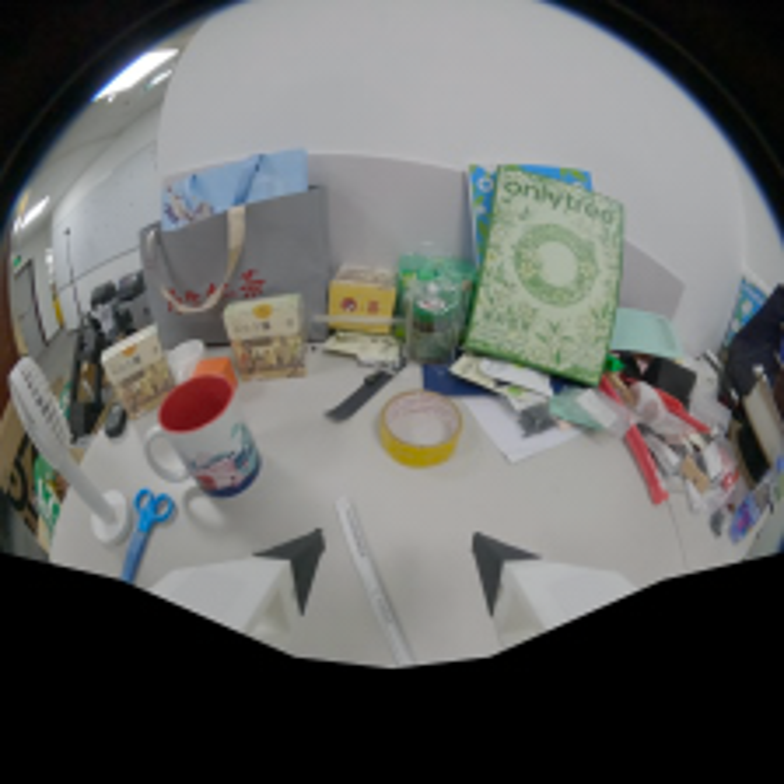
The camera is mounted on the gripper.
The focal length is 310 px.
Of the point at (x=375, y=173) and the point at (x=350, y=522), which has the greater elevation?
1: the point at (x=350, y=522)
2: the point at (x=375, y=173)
2

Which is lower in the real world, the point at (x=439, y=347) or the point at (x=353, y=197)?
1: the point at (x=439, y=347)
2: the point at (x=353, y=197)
1

